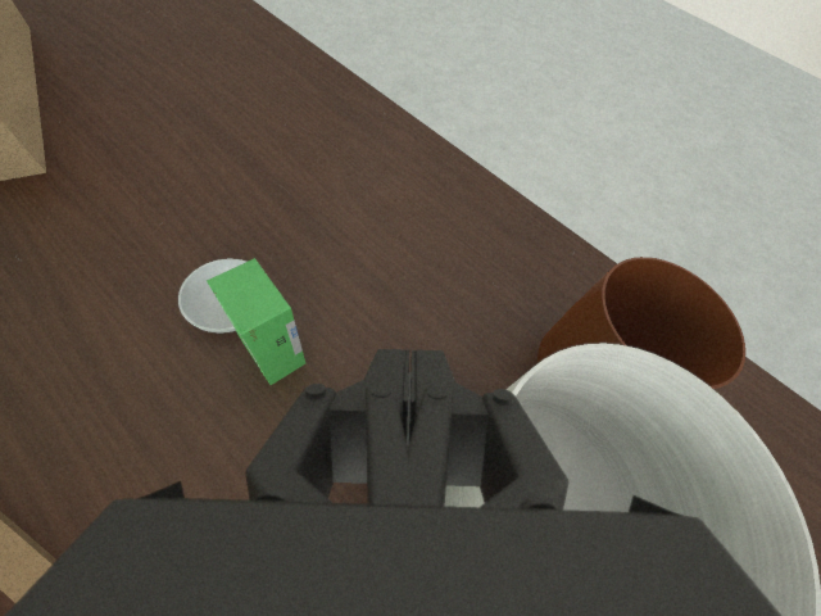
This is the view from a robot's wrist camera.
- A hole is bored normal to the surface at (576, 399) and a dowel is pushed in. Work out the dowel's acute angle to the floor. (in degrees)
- 0°
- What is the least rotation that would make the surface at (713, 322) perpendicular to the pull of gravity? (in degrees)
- 90°
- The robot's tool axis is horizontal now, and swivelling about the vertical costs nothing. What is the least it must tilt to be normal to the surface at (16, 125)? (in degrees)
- 0°
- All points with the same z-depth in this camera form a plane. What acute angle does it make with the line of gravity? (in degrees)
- 59°
